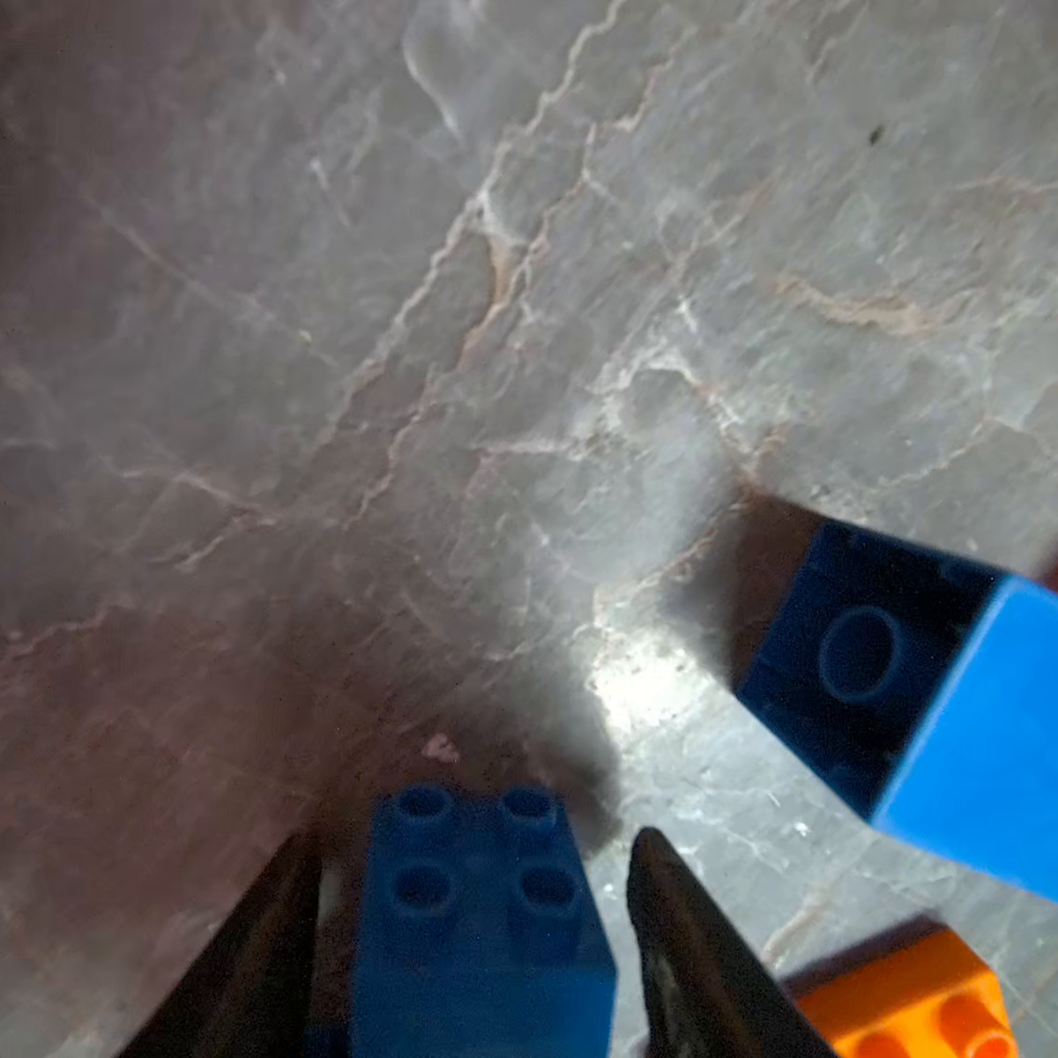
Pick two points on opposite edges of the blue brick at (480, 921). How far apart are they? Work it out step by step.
True size: about 3.0 cm
Edge pixels: (360, 921), (599, 921)
Size in pixels = 599 - 360 = 239 px
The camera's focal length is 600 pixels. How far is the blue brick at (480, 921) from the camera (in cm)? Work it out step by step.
Distance from the camera = focal length * true size / size in pixels = 600 * 3.0 / 239 = 7.5 cm
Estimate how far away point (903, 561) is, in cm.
8.0
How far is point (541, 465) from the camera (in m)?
0.091
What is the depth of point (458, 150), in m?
0.082
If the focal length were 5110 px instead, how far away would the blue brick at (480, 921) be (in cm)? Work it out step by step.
Distance from the camera = focal length * true size / size in pixels = 5110 * 3.0 / 239 = 64.1 cm
